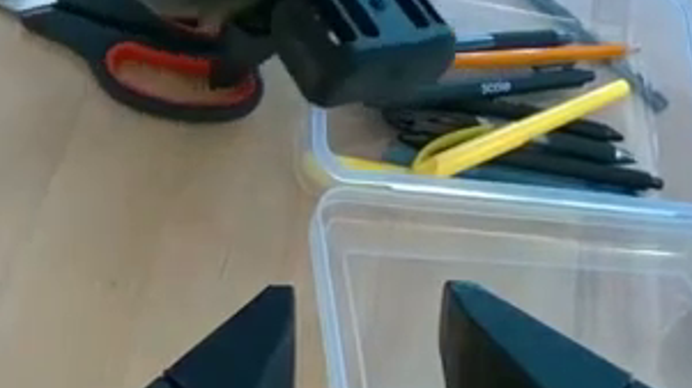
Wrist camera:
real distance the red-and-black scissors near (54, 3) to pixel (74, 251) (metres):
0.108
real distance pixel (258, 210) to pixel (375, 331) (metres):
0.070
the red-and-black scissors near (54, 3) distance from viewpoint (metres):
0.303
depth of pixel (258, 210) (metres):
0.311
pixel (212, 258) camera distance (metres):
0.295
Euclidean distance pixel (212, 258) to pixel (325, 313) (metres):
0.051
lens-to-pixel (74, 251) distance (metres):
0.274
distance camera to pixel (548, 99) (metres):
0.386
